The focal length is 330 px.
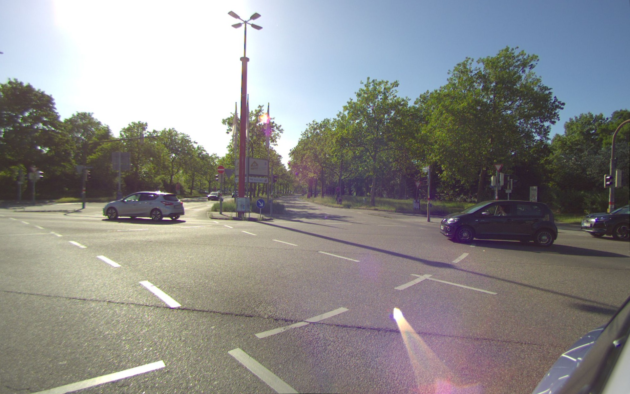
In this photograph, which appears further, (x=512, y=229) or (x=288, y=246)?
(x=512, y=229)

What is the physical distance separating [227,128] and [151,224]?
21.5 m

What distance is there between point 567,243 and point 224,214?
19064mm

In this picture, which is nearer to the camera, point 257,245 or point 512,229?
point 257,245

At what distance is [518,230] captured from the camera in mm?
10580

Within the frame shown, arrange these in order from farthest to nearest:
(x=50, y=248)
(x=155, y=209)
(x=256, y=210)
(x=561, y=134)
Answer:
1. (x=561, y=134)
2. (x=256, y=210)
3. (x=155, y=209)
4. (x=50, y=248)

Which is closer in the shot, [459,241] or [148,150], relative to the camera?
[459,241]

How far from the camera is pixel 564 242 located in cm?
1110

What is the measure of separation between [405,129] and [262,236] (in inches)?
1082

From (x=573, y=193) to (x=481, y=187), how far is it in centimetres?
1162

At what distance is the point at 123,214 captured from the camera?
1745 cm

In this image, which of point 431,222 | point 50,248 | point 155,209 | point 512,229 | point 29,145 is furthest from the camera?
point 29,145

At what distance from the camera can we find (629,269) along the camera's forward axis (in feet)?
22.5

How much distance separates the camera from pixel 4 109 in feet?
130

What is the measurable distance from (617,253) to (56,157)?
173 ft

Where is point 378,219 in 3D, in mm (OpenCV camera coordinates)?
(4340, 1595, 20842)

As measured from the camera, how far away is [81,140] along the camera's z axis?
6060 cm

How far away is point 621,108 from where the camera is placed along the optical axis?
53.1 metres

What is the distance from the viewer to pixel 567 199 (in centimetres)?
2863

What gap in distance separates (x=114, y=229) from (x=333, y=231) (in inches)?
330

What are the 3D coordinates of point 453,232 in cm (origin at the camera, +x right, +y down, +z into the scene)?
(492, 129, 1120)

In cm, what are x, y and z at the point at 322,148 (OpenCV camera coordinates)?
(183, -669, 5039)

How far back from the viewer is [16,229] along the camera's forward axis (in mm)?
11840
